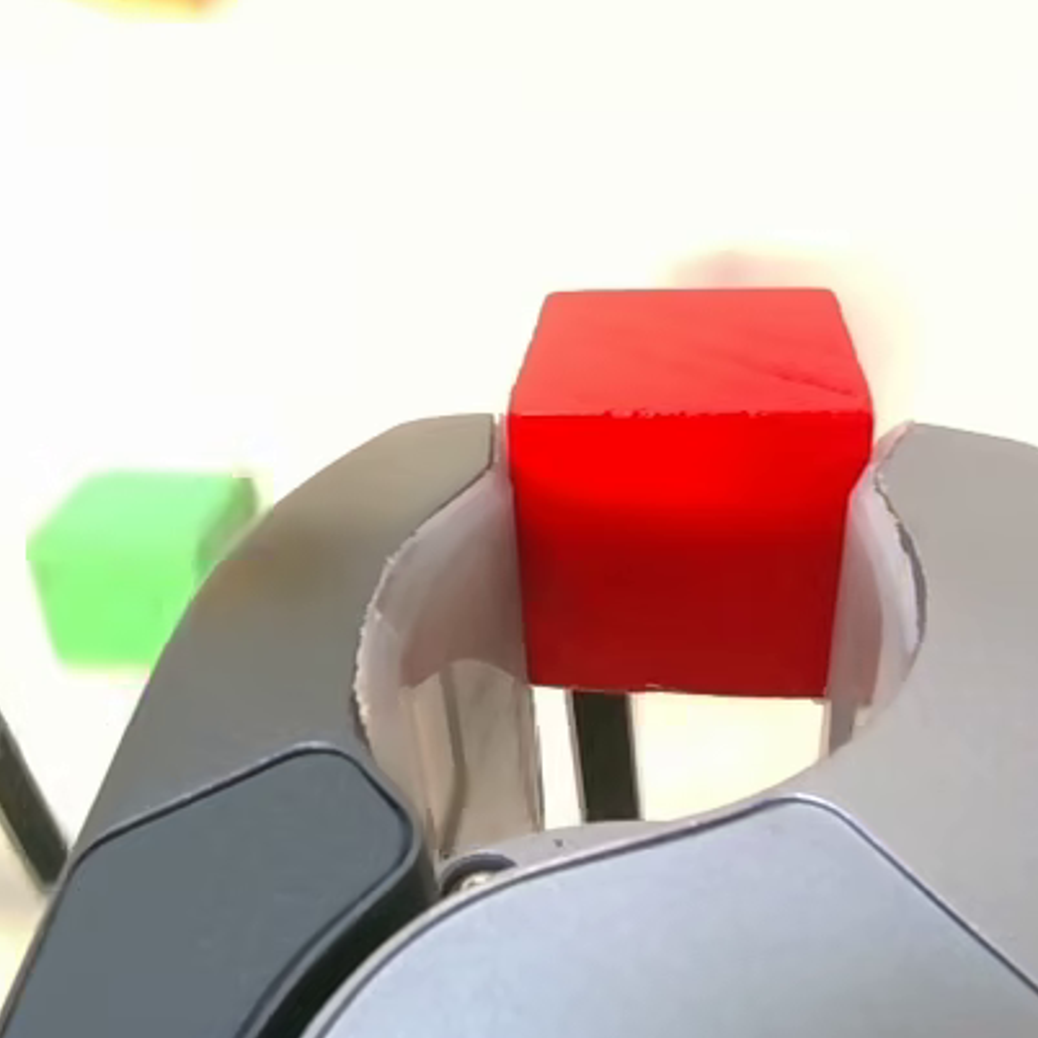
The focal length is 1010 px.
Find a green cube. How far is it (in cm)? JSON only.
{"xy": [122, 556], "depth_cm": 22.0}
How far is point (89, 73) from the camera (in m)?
0.199
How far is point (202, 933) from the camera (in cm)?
6.3
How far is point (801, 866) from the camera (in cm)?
5.8
